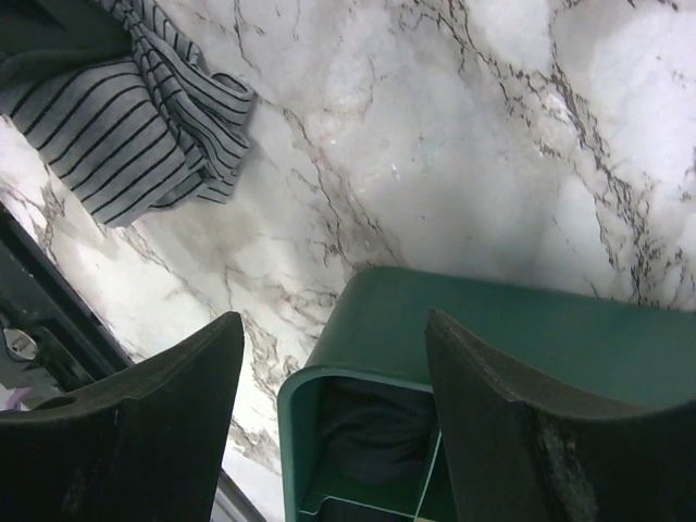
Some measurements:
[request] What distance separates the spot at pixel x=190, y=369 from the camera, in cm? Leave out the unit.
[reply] 9.9
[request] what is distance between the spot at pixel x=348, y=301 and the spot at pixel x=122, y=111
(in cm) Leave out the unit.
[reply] 11.8
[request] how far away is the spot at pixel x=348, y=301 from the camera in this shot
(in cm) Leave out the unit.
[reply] 19.7
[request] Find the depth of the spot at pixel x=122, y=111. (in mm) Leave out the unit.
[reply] 155
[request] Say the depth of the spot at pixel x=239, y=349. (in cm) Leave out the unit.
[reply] 14.2
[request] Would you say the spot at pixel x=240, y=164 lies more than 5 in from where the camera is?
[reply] yes
